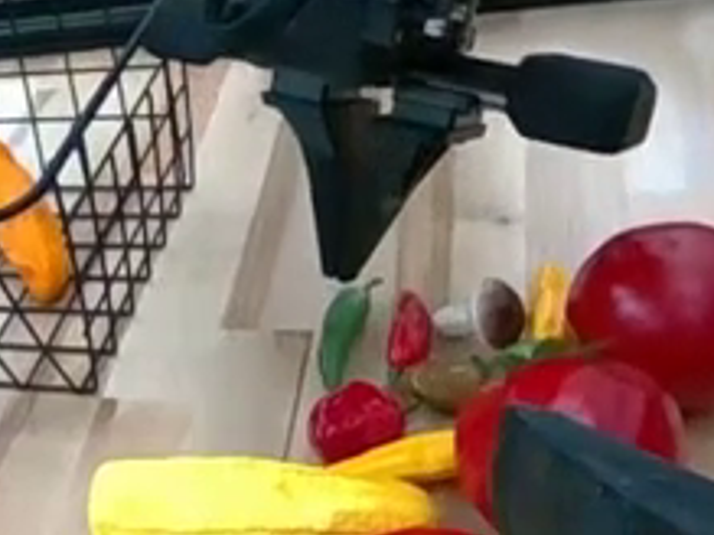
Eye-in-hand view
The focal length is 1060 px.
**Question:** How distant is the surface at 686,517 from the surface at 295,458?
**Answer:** I'd say 33.7 cm.

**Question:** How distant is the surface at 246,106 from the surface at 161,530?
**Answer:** I'd say 32.5 cm.

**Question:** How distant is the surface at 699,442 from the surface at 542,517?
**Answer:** I'd say 32.3 cm.

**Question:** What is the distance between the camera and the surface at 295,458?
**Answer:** Depth: 41.4 cm.

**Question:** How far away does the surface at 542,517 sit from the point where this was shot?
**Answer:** Roughly 10.1 cm.

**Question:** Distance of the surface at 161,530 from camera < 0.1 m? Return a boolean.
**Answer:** False

